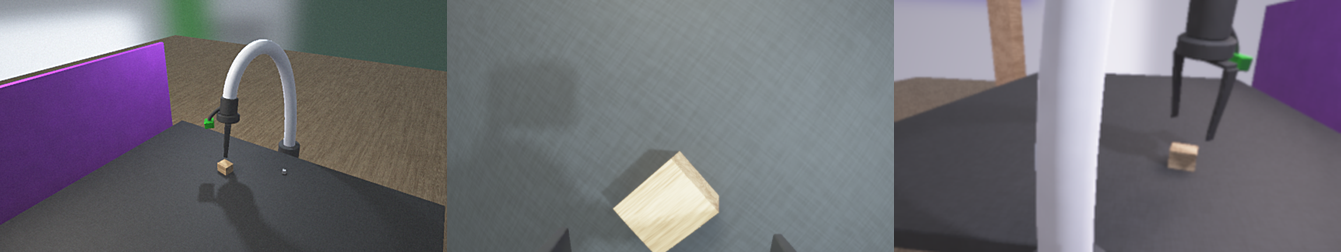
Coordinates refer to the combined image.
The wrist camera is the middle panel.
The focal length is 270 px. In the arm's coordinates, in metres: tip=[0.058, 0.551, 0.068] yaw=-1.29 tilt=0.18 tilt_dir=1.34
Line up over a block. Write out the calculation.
Block: at (669, 205)
Going straight down, the gripper lands at: (683, 215)
Offset right in the picture: about -0.009 m
Offset up in the picture: about 0.005 m
Picture right, in the arm's axes = (cos(yaw), sin(yaw)) = (cos(-1.29), sin(-1.29)) = (0.277, -0.961)
Picture up, in the arm's axes = (-sin(yaw), cos(yaw)) = (0.961, 0.277)
Move = offset right * picture right + offset up * picture up = -0.009 * (0.277, -0.961) + 0.005 * (0.961, 0.277) = (0.002, 0.010) m
Goal = tip + move = (0.058, 0.551) + (0.002, 0.010) = (0.060, 0.561) m
Length of the move = sqrt(0.002^2 + 0.010^2) = 0.010 m
Lined up before the move (within 0.02 m)? 0.010 < 0.02, so yes
